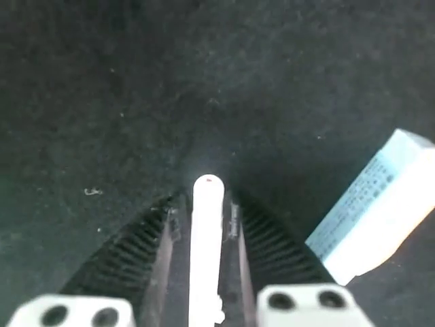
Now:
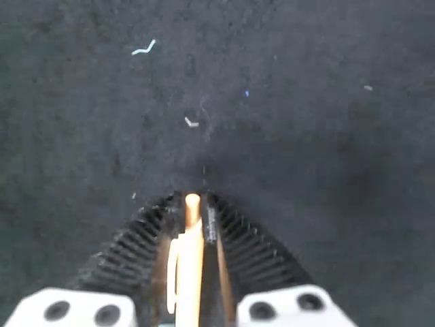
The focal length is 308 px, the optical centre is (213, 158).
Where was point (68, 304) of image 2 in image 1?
on the gripper
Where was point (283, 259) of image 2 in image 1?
on the gripper
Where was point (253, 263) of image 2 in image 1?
on the gripper
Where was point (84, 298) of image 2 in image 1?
on the gripper
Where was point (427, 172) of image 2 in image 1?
out of view
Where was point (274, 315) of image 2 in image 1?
on the gripper
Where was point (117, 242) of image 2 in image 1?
on the gripper
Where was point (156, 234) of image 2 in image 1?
on the gripper
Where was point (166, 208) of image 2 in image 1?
on the gripper
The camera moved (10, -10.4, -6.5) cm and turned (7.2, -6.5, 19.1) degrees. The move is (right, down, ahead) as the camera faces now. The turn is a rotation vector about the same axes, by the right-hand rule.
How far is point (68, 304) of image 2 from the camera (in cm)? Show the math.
In image 1: it moves with the camera, so can't triangulate
Estimated depth ~ 7.6 cm
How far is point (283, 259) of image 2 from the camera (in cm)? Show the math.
In image 1: it moves with the camera, so can't triangulate
Estimated depth ~ 9.3 cm
